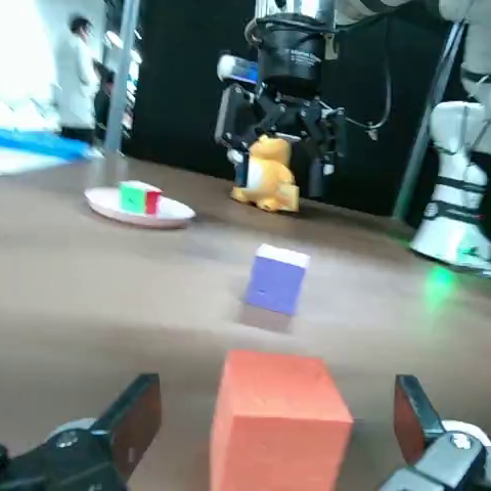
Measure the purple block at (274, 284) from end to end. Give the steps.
Actual span ≈ 7.3 cm
Endpoints: (268, 309), (284, 249)
Span in pixels = sqrt((284 - 268)^2 + (309 - 249)^2) = 62 px
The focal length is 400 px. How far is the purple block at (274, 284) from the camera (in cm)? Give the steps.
Distance = focal length * actual span / span in pixels = 400 * 7.3 / 62 = 47.1 cm
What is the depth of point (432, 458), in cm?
8.9
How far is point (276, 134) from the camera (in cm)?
56.3
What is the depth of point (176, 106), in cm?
144.7
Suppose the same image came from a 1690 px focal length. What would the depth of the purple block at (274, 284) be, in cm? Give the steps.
Distance = focal length * actual span / span in pixels = 1690 * 7.3 / 62 = 199.0 cm
